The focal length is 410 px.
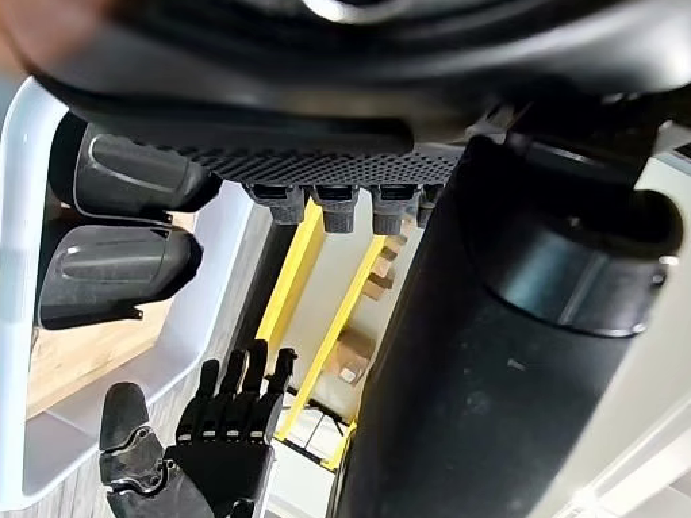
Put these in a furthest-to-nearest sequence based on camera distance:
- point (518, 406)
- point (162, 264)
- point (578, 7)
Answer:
1. point (162, 264)
2. point (518, 406)
3. point (578, 7)

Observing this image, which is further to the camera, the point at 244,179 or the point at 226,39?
the point at 244,179

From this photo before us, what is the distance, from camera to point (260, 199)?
12.1cm

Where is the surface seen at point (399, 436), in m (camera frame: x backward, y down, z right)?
(-0.076, 0.033, 0.010)

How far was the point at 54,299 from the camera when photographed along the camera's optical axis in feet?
1.668

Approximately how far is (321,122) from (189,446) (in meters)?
0.370

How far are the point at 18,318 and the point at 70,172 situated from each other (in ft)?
0.514

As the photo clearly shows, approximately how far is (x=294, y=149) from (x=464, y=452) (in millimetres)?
62

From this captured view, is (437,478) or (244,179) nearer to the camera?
(437,478)

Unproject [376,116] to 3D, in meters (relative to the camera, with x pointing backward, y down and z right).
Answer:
(-0.060, -0.021, 0.005)

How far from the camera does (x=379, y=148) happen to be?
0.067 metres

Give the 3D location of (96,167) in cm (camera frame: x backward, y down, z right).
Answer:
(-48.0, -10.3, -27.8)

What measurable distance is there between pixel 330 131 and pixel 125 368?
80.2cm

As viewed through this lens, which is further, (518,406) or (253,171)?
(253,171)

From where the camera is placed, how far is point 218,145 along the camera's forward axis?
7.2 centimetres

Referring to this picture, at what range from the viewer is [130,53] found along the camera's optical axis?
5.2cm

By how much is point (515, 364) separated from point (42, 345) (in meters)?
0.688

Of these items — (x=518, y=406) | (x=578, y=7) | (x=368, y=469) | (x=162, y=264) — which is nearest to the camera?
(x=578, y=7)

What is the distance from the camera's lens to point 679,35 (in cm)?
4.3

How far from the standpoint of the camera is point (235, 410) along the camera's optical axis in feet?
1.245

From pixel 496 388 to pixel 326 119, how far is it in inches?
1.95

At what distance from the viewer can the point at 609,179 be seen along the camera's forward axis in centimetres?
5.0

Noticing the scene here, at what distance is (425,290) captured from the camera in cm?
6.6
